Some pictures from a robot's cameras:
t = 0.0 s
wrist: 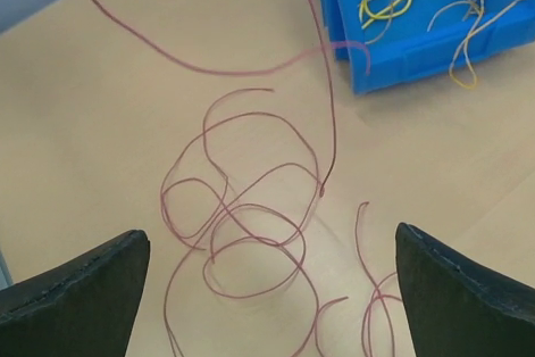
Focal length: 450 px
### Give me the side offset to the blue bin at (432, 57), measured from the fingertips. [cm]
right 11.8

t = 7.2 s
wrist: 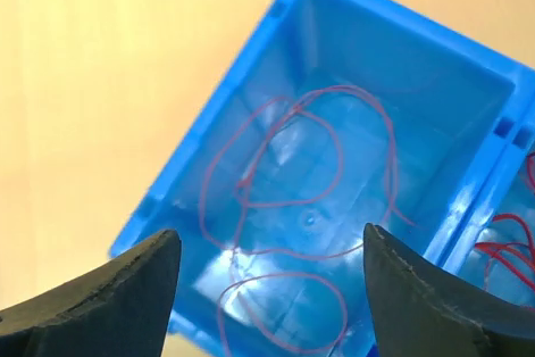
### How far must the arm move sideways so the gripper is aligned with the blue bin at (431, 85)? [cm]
right 10.2

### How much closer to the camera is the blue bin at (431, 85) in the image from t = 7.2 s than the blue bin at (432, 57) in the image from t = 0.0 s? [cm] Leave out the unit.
4.5

